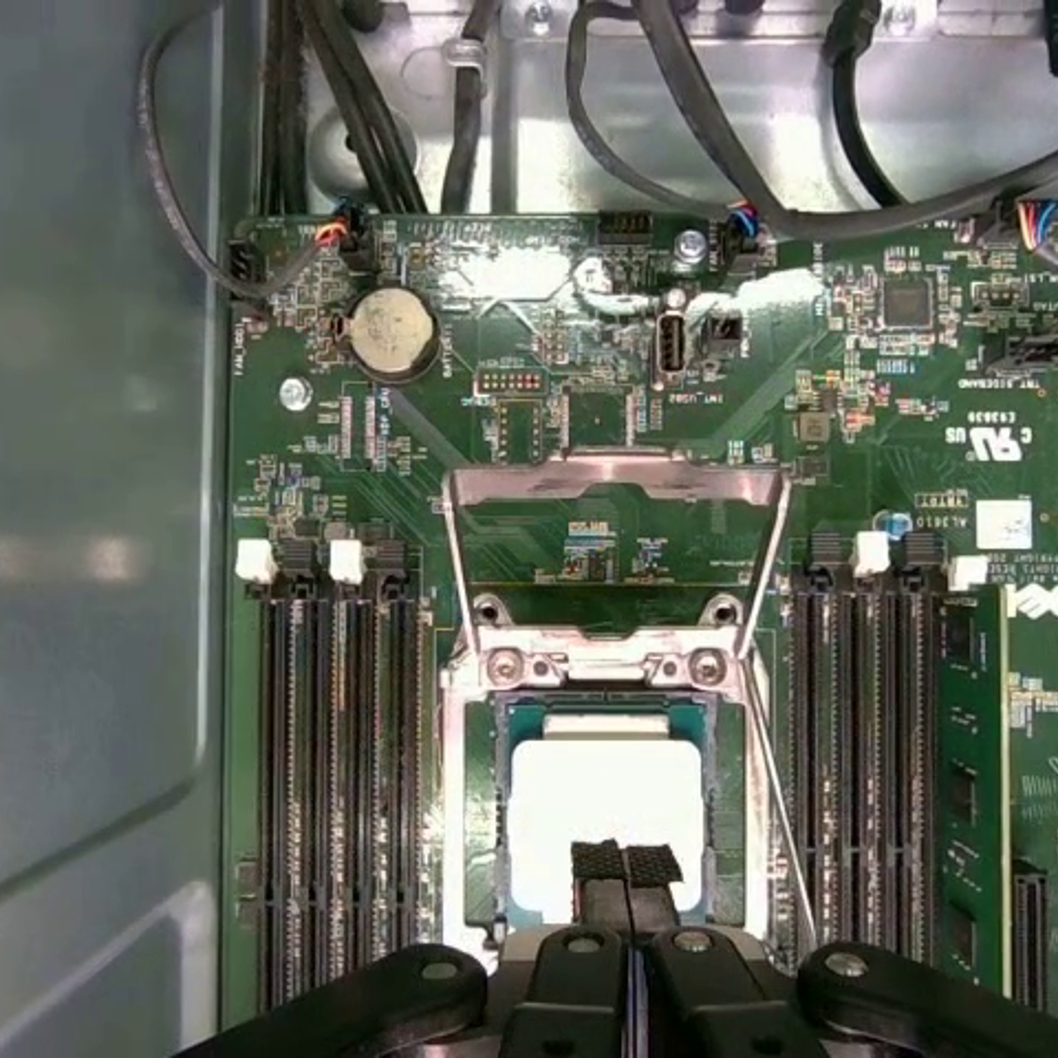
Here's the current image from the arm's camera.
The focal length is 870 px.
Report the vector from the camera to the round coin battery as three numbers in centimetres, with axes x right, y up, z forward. (-4.2, 4.9, 20.4)
